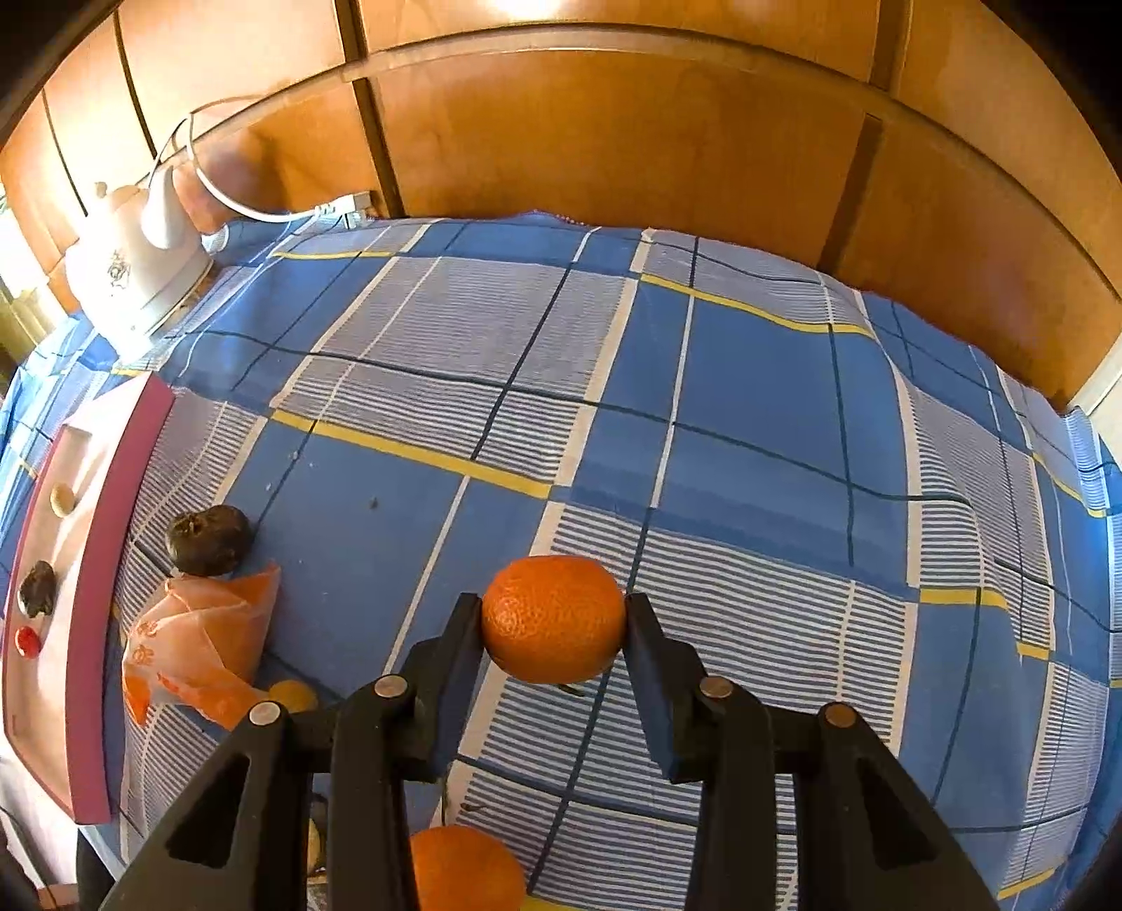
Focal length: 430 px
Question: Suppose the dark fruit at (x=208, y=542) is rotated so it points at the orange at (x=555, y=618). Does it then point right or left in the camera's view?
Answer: right

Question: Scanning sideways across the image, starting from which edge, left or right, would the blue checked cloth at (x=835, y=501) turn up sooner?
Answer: right

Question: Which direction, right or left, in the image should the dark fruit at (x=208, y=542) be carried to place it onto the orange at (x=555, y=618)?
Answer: right

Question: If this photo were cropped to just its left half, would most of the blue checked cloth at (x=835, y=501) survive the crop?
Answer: no

